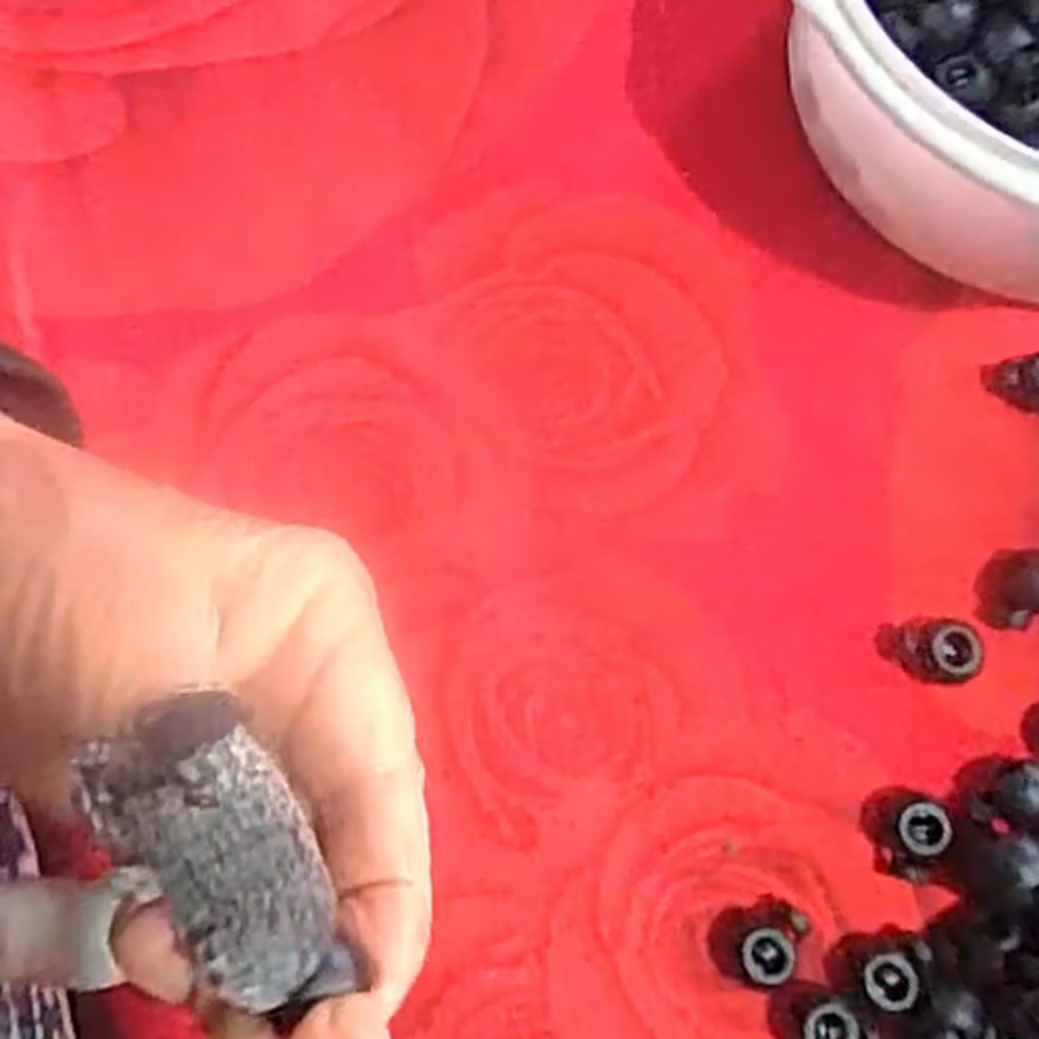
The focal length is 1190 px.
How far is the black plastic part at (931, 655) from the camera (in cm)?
28.9
